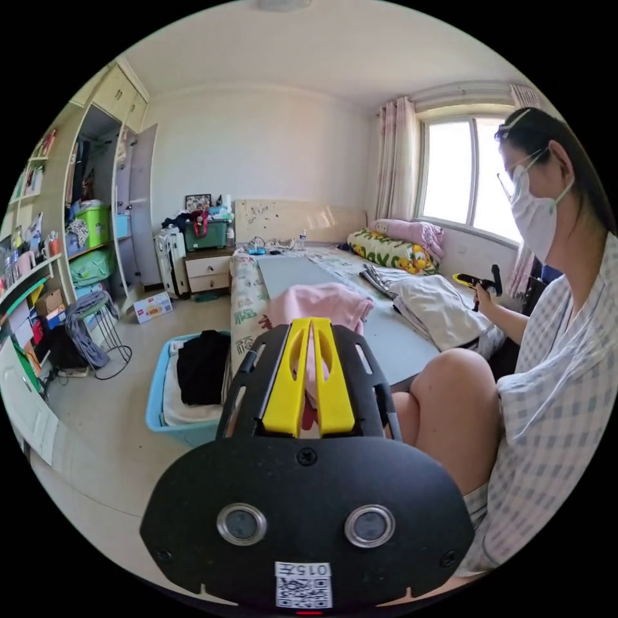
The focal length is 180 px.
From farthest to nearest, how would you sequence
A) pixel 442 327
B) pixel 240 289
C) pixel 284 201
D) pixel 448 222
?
pixel 284 201
pixel 448 222
pixel 240 289
pixel 442 327

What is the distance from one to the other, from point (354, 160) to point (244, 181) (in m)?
1.734

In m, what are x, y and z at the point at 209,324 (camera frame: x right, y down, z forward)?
(-0.940, 0.092, 1.483)

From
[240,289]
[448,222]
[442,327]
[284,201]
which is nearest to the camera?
[442,327]

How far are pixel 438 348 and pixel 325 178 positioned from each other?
108.04 inches

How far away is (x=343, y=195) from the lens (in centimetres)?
246.4

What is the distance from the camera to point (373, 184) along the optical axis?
2.295m

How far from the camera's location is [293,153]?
190.2cm

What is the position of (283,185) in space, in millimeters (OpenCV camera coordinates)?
(-405, -1787, 2099)

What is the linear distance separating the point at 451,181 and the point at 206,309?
3.299m

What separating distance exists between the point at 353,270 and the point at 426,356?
1085 mm

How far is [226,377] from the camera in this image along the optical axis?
0.673 meters

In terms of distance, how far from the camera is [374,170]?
2.177 metres

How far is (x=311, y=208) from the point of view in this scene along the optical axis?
7.811 ft

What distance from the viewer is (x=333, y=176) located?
7.395 feet

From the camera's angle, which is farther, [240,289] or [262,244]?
[262,244]

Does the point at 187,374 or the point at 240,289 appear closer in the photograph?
the point at 187,374

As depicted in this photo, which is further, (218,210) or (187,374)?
(218,210)

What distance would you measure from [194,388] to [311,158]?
2.943 meters

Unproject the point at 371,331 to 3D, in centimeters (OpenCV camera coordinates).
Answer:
(21.1, 6.0, 63.2)

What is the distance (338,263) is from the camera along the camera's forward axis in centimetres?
165.9

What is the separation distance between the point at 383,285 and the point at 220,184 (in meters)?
2.337

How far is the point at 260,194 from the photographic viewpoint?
2054mm
